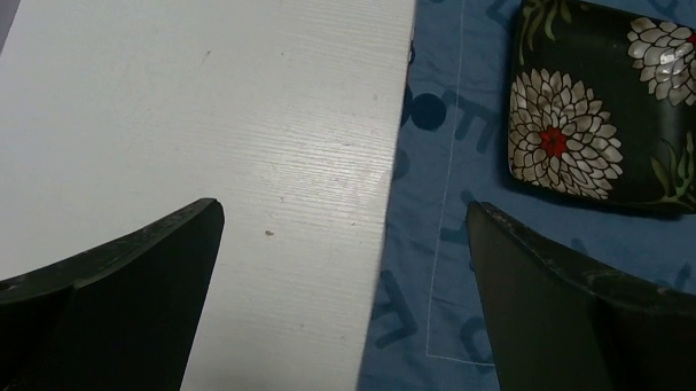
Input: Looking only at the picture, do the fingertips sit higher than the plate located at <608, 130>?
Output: No.
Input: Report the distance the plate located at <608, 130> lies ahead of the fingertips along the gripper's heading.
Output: 21.2 cm more.
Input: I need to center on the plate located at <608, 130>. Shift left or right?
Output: That's right.
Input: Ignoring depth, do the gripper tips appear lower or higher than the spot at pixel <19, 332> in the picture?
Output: In the picture, the gripper tips appear higher than the spot at pixel <19, 332>.
